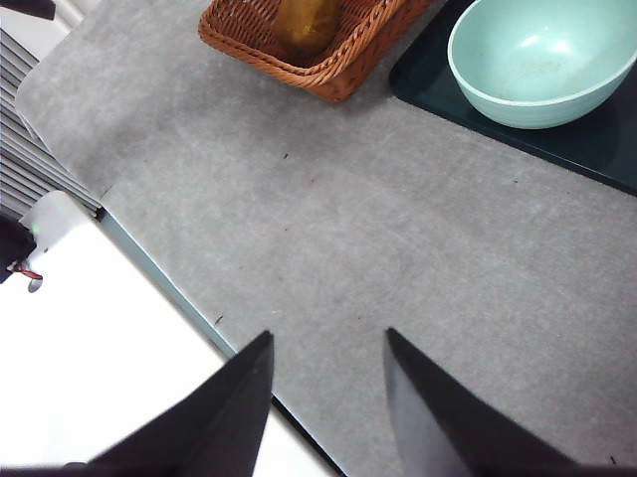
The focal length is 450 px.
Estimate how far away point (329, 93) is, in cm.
39.7
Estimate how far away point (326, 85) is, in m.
0.379
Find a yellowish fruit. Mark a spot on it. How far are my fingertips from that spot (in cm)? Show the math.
Where the fingertips would meet: at (330, 344), depth ≈ 12.3 cm
Yellowish fruit: at (307, 24), depth ≈ 40.4 cm
Ahead = object depth − fingertip depth = 40.4 − 12.3 = 28.1 cm
Right of the fingertips ≈ -1.8 cm
Down from the fingertips ≈ -22.1 cm
Total distance = √(ahead² + right² + down²) = √(28.1² + (-1.8)² + (-22.1)²) = 35.8 cm
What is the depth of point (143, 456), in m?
0.068
